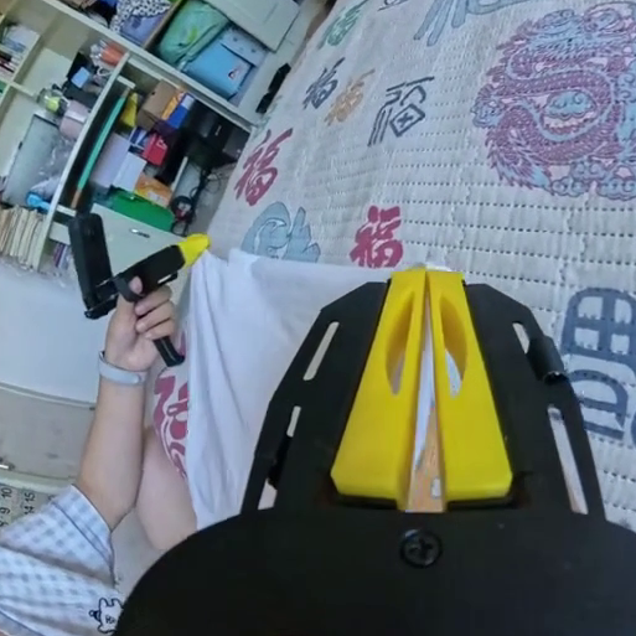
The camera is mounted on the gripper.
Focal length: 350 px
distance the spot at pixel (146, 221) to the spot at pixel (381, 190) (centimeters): 190.9
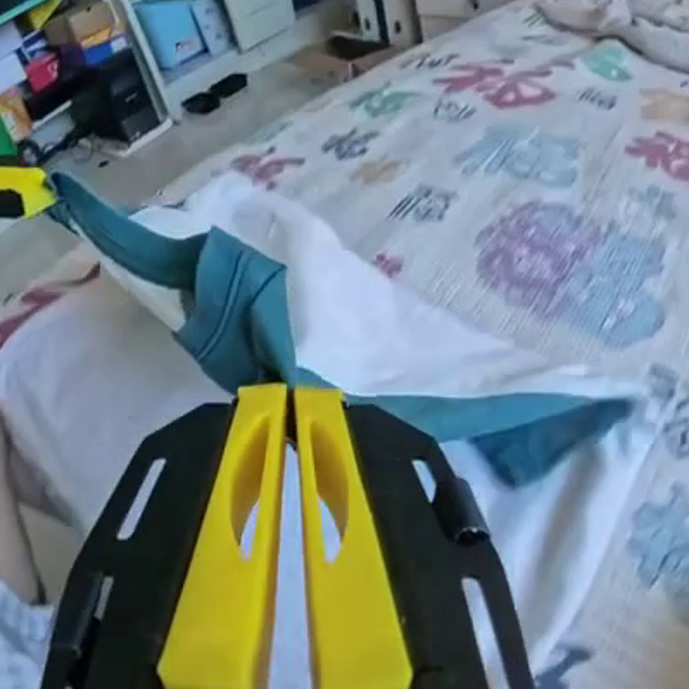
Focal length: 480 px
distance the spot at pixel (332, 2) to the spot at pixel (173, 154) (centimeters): 141.0
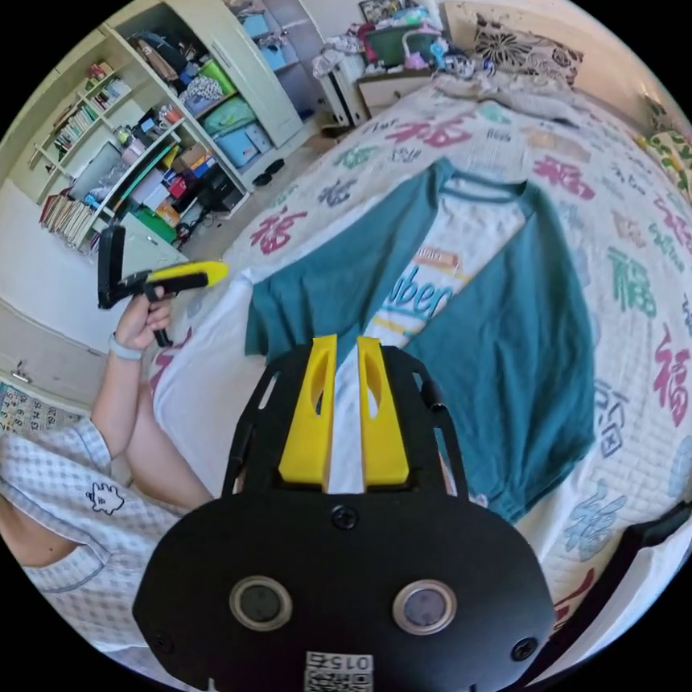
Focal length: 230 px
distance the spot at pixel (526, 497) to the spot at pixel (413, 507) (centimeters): 18.0
